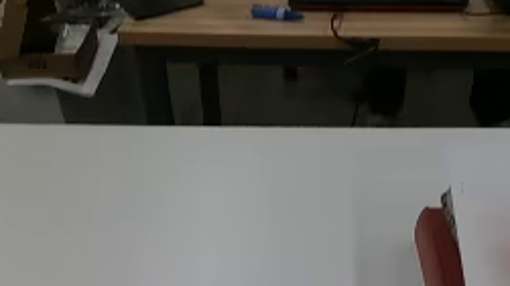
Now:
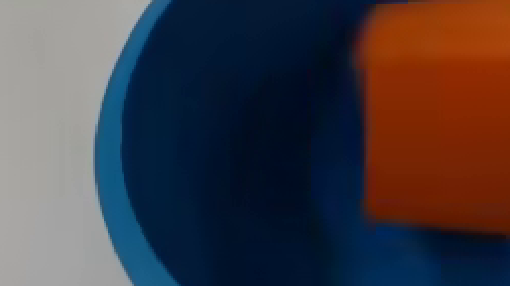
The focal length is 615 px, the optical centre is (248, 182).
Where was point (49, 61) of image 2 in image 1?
out of view
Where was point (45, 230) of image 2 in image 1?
out of view
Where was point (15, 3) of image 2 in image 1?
out of view
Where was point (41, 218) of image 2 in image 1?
out of view
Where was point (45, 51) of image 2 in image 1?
out of view
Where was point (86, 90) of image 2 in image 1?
out of view
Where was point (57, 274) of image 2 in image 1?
out of view
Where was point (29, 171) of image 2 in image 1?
out of view
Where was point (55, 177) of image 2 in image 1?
out of view
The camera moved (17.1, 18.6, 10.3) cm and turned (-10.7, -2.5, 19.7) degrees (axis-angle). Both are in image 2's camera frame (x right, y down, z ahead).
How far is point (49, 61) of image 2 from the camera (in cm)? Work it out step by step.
In image 1: out of view, so can't triangulate
Depth ≈ 34.7 cm
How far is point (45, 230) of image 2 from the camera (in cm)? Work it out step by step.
In image 1: out of view, so can't triangulate
Depth ≈ 27.9 cm
